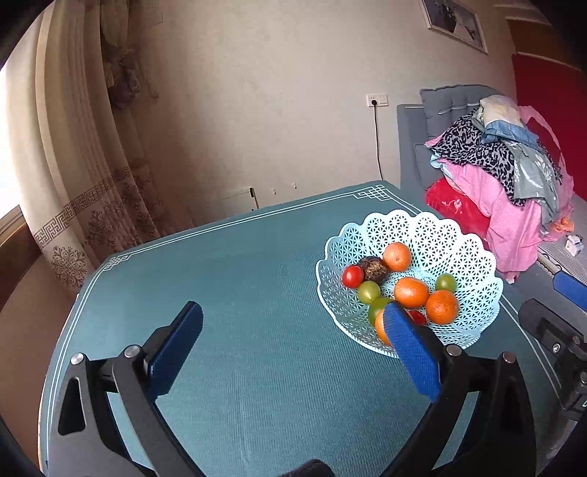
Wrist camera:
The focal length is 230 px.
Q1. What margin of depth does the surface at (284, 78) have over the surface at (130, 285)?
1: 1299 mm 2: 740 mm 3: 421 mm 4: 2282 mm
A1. 2

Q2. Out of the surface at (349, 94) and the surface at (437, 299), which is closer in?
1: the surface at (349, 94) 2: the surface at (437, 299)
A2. 2

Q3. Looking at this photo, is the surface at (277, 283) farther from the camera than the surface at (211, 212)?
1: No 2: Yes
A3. 1

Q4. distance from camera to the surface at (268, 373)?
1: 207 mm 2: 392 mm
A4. 1

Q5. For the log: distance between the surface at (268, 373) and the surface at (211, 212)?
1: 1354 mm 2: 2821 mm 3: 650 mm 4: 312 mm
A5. 1

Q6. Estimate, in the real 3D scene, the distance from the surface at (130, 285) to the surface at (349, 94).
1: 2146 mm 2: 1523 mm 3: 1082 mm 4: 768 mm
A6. 2

